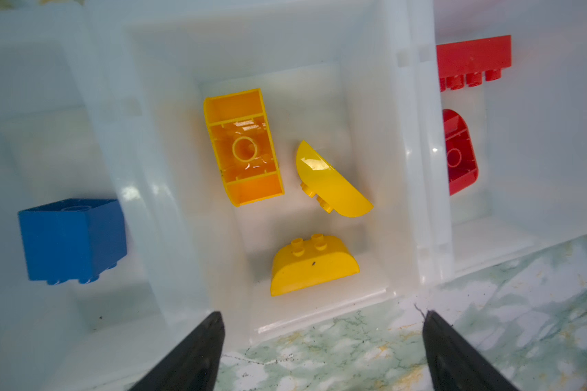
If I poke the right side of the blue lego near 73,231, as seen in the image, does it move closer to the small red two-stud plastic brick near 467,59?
no
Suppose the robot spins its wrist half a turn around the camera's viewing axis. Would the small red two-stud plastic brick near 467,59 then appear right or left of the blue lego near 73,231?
left
